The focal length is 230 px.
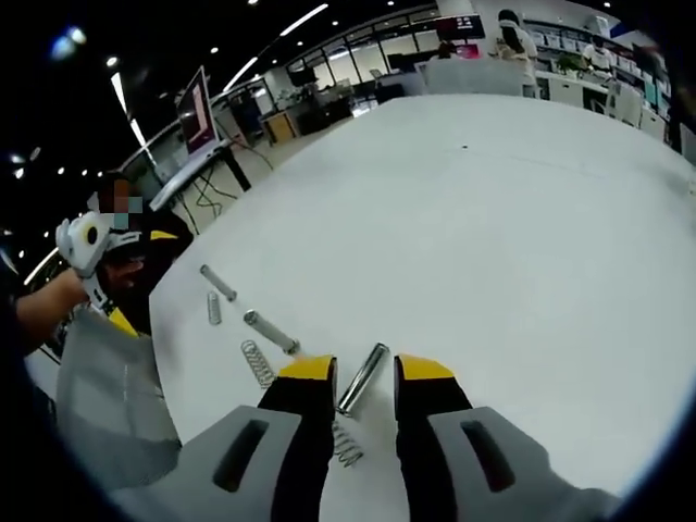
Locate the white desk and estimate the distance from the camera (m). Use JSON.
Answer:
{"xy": [489, 218], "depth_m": 0.213}

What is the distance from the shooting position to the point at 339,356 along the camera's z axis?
170 millimetres

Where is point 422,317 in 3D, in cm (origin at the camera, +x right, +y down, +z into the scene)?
(5.0, 4.5, 16.9)

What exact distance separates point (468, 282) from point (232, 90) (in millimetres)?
6417

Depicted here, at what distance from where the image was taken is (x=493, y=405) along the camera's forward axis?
4.14 inches

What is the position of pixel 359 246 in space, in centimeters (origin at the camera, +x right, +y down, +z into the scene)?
(0.3, -1.4, 25.1)

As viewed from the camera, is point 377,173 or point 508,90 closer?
point 377,173

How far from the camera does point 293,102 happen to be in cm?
395.2

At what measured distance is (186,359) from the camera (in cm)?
21.7

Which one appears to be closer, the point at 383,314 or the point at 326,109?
the point at 383,314

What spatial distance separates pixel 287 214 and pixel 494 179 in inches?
12.59

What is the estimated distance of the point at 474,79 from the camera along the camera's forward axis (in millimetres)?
654

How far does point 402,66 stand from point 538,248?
476.6 centimetres

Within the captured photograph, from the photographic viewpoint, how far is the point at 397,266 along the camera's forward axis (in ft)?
0.70

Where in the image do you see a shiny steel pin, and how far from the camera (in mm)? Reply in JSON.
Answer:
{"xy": [370, 367], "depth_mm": 150}

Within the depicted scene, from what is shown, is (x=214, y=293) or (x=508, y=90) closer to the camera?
(x=214, y=293)

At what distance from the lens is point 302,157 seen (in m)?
0.59

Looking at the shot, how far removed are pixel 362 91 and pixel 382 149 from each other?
5024 millimetres

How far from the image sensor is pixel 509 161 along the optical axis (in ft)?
0.90
